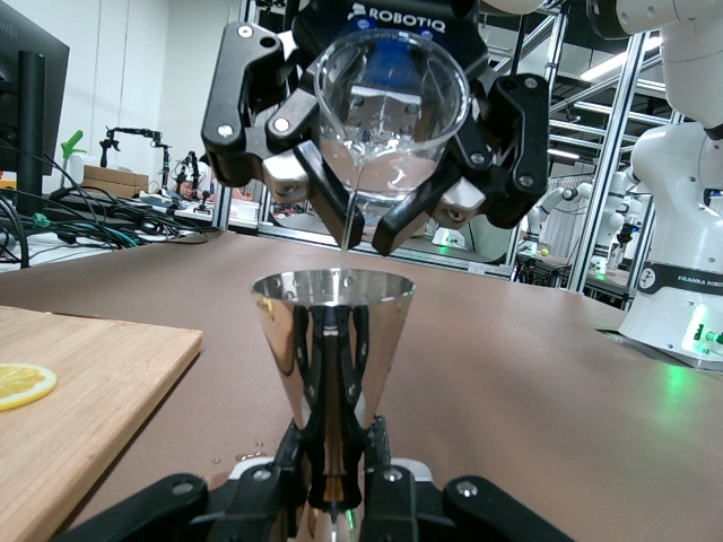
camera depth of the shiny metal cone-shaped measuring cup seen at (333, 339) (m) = 0.105
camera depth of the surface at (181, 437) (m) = 0.266
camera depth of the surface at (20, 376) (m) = 0.262
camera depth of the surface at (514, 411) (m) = 0.398
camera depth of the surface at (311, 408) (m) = 0.115
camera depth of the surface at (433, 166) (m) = 0.191
